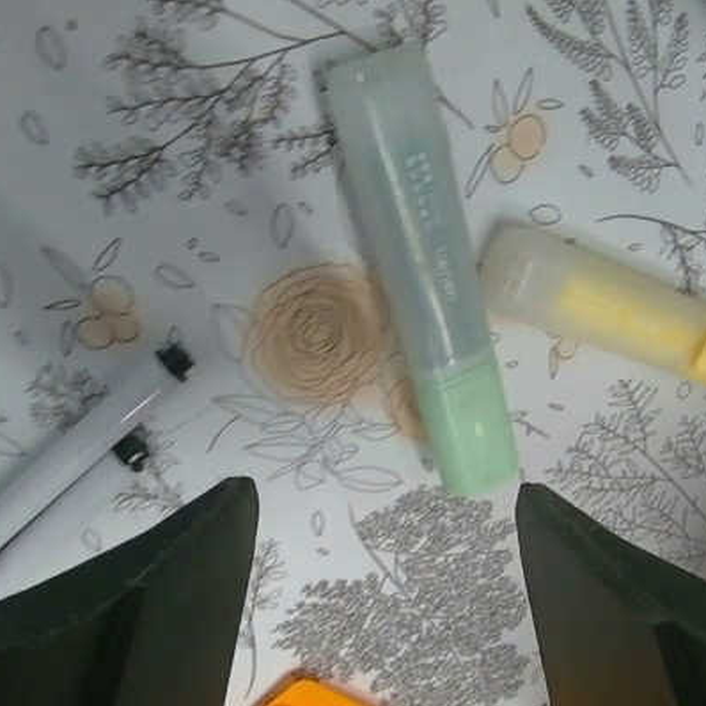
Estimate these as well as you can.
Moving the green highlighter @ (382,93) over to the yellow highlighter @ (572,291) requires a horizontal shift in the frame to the right.
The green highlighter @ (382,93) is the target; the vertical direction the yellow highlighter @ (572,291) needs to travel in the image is up.
